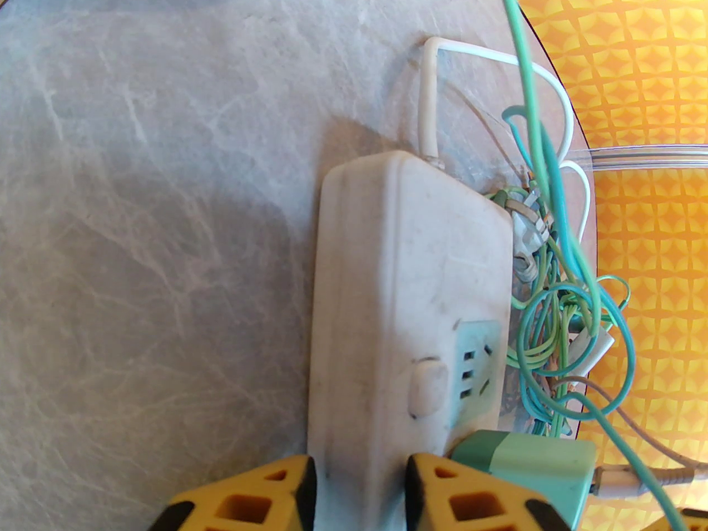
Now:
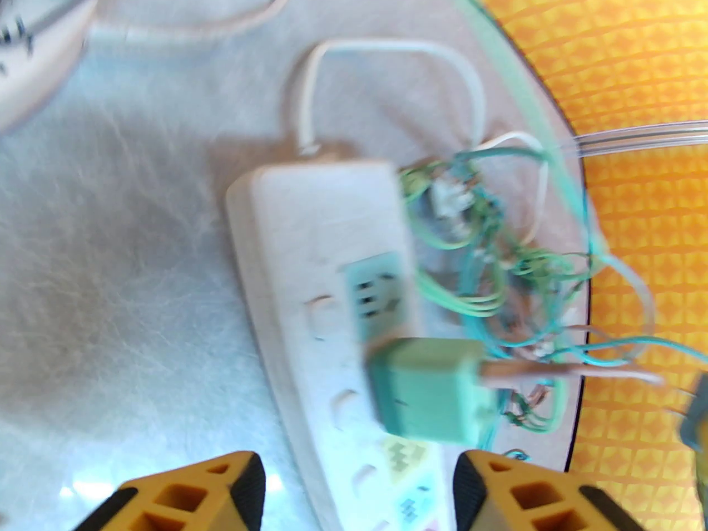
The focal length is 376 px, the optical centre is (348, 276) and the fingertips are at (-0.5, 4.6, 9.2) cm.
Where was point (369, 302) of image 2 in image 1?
[467, 378]
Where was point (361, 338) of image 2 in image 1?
[450, 424]
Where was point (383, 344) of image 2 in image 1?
[465, 435]
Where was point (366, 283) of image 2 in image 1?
[471, 352]
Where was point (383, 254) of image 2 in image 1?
[491, 321]
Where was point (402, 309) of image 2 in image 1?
[490, 395]
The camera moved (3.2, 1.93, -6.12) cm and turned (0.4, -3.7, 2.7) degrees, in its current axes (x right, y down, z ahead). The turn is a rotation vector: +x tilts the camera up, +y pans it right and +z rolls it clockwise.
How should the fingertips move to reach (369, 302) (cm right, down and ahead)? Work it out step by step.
In image 1: (467, 378)
Lens distortion: small
Without the rotation = (467, 378) rotated by (-0.4, 3.7, -2.7) degrees = (499, 377)
Parallax in x = 499 - 369 = 130 px
Pixels from centre = 499 - 348 = 151 px
Depth = (focal length × move right - pixels from centre × move ahead) / parallax = (376 × 3.2 - 151 × (-6.12)) / 130 = (1203.2 - (-924.12)) / 130 = 2127.32 / 130 = 16.4 cm
Right of the camera = (x - centre x) × depth / focal length = (369 - 348) × 16.4 / 376 = 0.9 cm
Down from the camera = (y - centre y) × depth / focal length = (302 - 276) × 16.4 / 376 = 1.1 cm
From the fingertips = (right, down, depth) - fingertips = (0.9, 1.1, 16.4) - (-0.5, 4.6, 9.2) = (1.4, -3.5, 7.2) cm
Would closing now pinch that exact spot? no
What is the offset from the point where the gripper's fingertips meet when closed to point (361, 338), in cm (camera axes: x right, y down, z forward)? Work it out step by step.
In image 1: (450, 424)
Lens distortion: small
Without the rotation = (450, 424) rotated by (-0.4, 3.7, -2.7) degrees = (484, 424)
Parallax in x = 484 - 361 = 123 px
Pixels from centre = 484 - 348 = 136 px
Depth = (focal length × move right - pixels from centre × move ahead) / parallax = (376 × 3.2 - 136 × (-6.12)) / 123 = (1203.2 - (-832.32)) / 123 = 2035.52 / 123 = 16.5 cm
Right of the camera = (x - centre x) × depth / focal length = (361 - 348) × 16.5 / 376 = 0.6 cm
Down from the camera = (y - centre y) × depth / focal length = (338 - 276) × 16.5 / 376 = 2.7 cm
From the fingertips = (right, down, depth) - fingertips = (0.6, 2.7, 16.5) - (-0.5, 4.6, 9.2) = (1.1, -1.9, 7.3) cm
Would closing now pinch that exact spot? no
